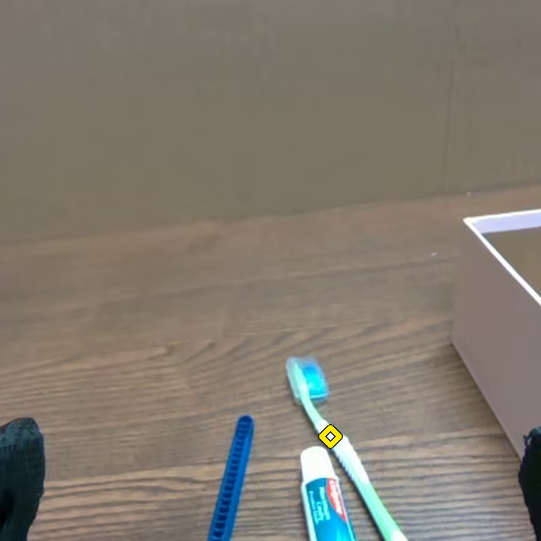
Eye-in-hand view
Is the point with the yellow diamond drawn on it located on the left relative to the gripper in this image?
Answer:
No
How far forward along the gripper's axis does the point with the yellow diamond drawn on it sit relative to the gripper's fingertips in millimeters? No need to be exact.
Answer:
148 mm
